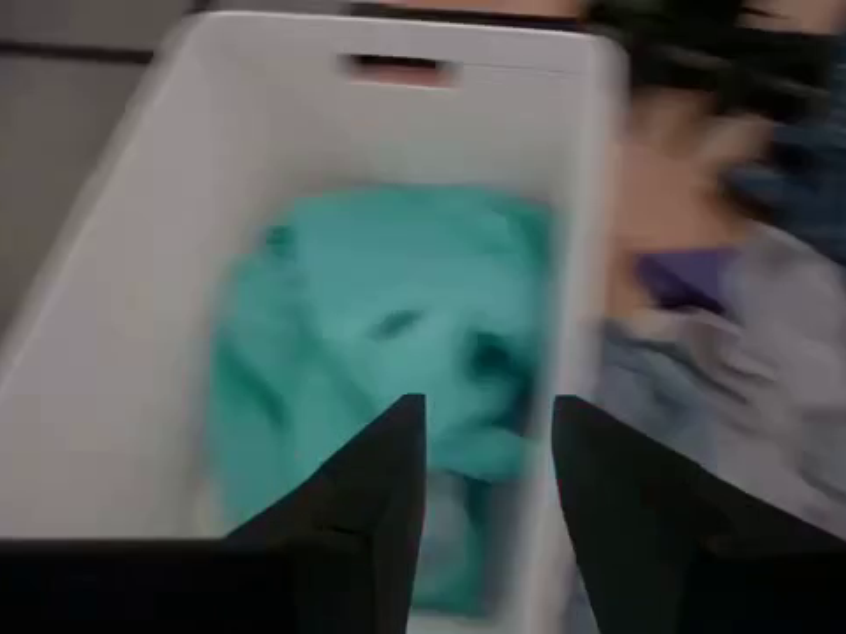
Query: Align with the white bin @ 50,317: left or right?
Result: left
Query: So how far away from us is the white bin @ 50,317 in this picture? I need it in metres.
Result: 0.316 m
